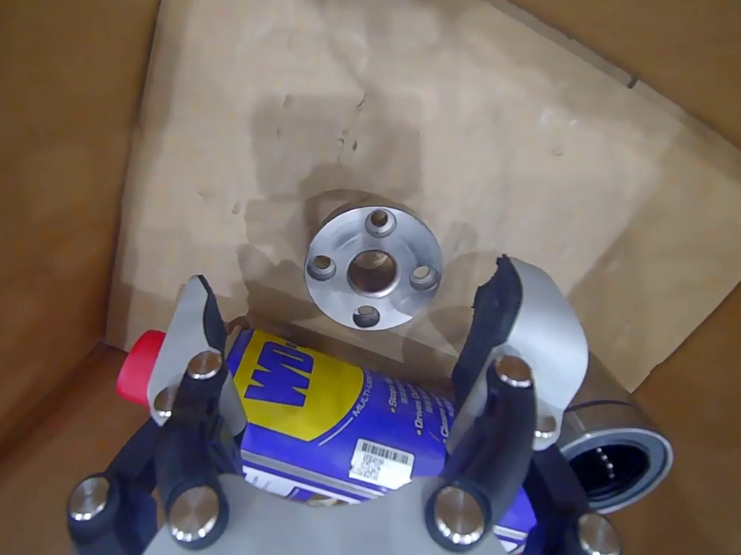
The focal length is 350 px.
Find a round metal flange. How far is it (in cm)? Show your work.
Location: (374, 259)
Endpoints: (305, 267), (442, 267)
Size in the image = 442 − 305 = 137 px
Actual size ≈ 5.6 cm
Distance = focal length × actual size / size in the image = 350 × 5.6 / 137 = 14.3 cm
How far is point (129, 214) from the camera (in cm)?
16.1
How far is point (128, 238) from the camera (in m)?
0.166
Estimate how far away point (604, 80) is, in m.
0.123
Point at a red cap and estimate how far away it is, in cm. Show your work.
Location: (135, 375)
Endpoints: (130, 400), (147, 331)
Size in the image = √((147 − 130)² + (400 − 331)²) = 71 px
Actual size ≈ 2.9 cm
Distance = focal length × actual size / size in the image = 350 × 2.9 / 71 = 14.3 cm
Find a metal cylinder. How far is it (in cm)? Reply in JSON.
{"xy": [618, 455], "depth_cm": 12.3}
